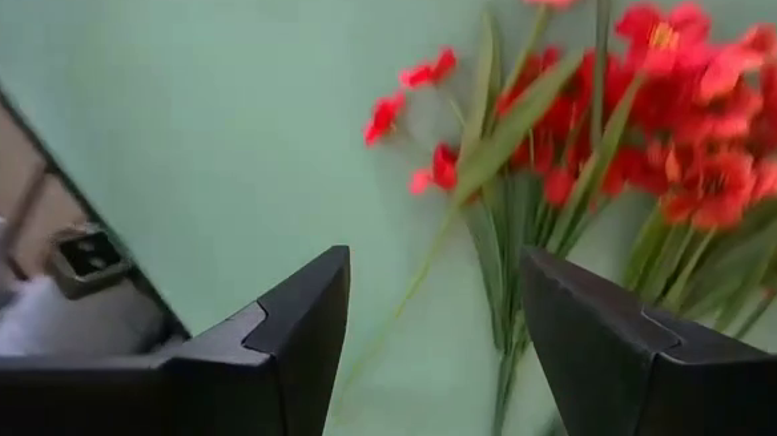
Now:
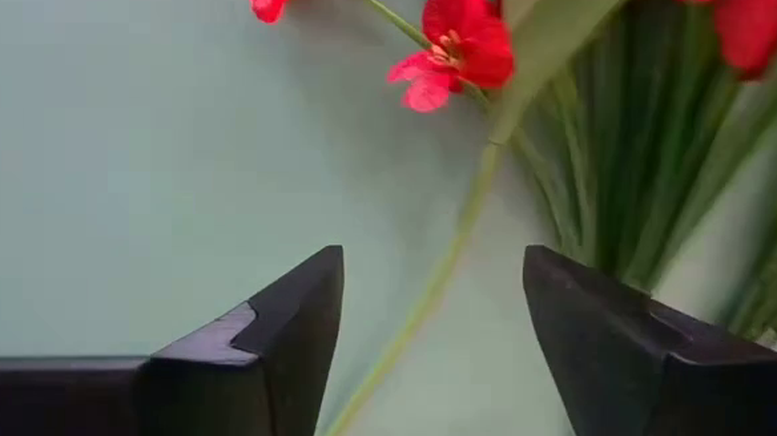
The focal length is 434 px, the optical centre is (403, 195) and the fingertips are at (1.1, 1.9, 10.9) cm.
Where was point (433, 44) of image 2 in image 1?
[429, 166]
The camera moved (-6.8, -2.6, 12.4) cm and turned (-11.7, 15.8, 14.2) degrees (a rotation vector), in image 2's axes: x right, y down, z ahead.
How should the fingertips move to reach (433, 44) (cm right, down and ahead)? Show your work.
In image 1: (429, 166)
Lens distortion: small
With the camera's turn undone = (429, 166) rotated by (11.7, -15.8, -14.2) degrees = (287, 82)
Parallax in x = 287 - 433 = -146 px
Pixels from centre = 287 - 403 = -116 px
Depth = (focal length * move right - pixels from centre * move ahead) / parallax = (434 * (-6.8) - (-116) * 12.4) / (-146) = (-2951.2 - (-1438.4)) / (-146) = -1512.8 / (-146) = 10.4 cm
Right of the camera = (x - centre x) * depth / focal length = (433 - 403) * 10.4 / 434 = 0.7 cm
Down from the camera = (y - centre y) * depth / focal length = (44 - 195) * 10.4 / 434 = -3.6 cm
Offset = (right, down, depth) - fingertips = (0.7, -3.6, 10.4) - (1.1, 1.9, 10.9) = (-0.4, -5.5, -0.5) cm
Would the fingertips close on that exact spot? no
